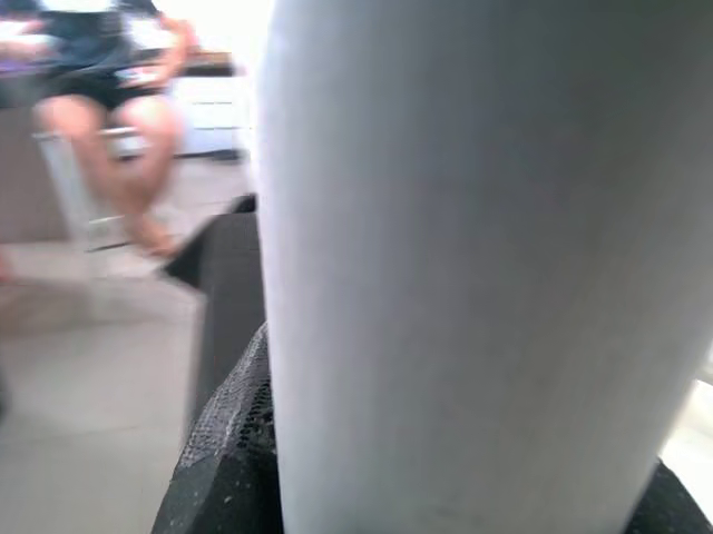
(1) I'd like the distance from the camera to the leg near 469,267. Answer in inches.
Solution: About 1.8 inches
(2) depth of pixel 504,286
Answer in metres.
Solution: About 0.047 metres
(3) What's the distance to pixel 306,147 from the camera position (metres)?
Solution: About 0.049 metres
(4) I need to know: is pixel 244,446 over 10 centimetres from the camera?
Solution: No
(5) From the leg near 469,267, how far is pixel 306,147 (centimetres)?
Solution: About 2.2 centimetres
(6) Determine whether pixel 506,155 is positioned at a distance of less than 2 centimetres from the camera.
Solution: No
